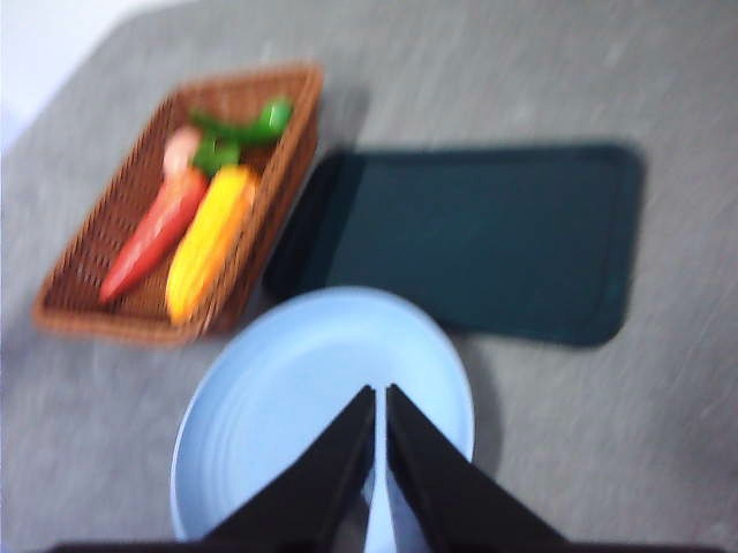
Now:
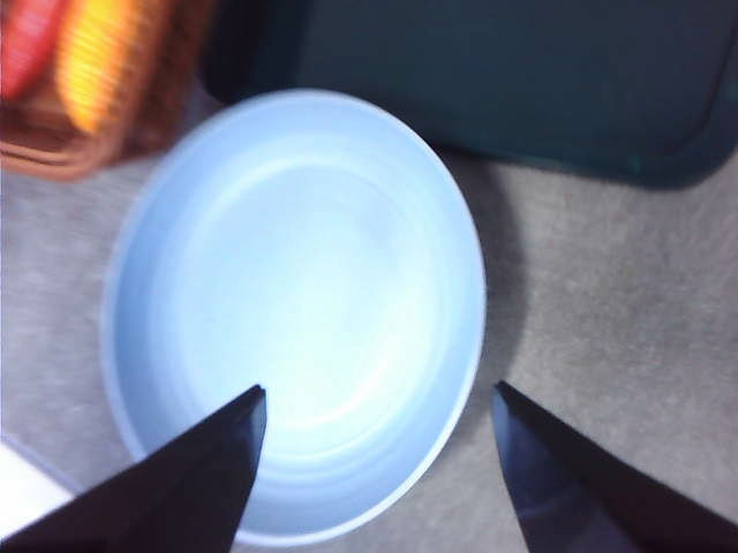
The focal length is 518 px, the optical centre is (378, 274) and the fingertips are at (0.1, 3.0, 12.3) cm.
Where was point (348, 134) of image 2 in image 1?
[374, 315]
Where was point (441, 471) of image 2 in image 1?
out of view
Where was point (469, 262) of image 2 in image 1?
[458, 391]
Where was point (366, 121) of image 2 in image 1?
[387, 305]
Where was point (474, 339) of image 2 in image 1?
[468, 445]
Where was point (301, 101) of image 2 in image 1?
[343, 294]
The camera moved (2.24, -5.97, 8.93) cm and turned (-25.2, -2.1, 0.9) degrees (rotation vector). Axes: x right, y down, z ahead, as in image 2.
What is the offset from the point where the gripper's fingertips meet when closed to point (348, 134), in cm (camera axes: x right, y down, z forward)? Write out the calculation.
Same point in image 1: (374, 315)
Lens distortion: small
With the camera's turn undone = (374, 315) rotated by (25.2, 2.1, -0.9) degrees = (392, 78)
Disparity in y = 78 - 134 = -56 px
Pixels from centre = 78 - 274 = -196 px
Depth = (focal length * move down - pixels from centre * move ahead) / disparity = (518 * (-5.97) - (-196) * 8.93) / (-56) = (-3092.46 - (-1750.28)) / (-56) = -1342.18 / (-56) = 24.0 cm
Right of the camera = (x - centre x) * depth / focal length = (348 - 378) * 24.0 / 518 = -1.4 cm
Down from the camera = (y - centre y) * depth / focal length = (134 - 274) * 24.0 / 518 = -6.5 cm
Offset = (right, down, depth) - fingertips = (-1.4, -6.5, 24.0) - (0.1, 3.0, 12.3) = (-1.5, -9.5, 11.7) cm
Between the fingers? no
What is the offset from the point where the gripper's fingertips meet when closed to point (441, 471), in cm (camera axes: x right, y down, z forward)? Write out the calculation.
Same point in image 1: out of view, so can't triangulate
Estimated depth ~ 21.7 cm
Right of the camera = (x - centre x) * depth / focal length = (441 - 378) * 21.7 / 518 = 2.6 cm
Down from the camera = (y - centre y) * depth / focal length = (471 - 274) * 21.7 / 518 = 8.3 cm
Offset = (right, down, depth) - fingertips = (2.6, 8.3, 21.7) - (0.1, 3.0, 12.3) = (2.5, 5.3, 9.4) cm
Between the fingers? no
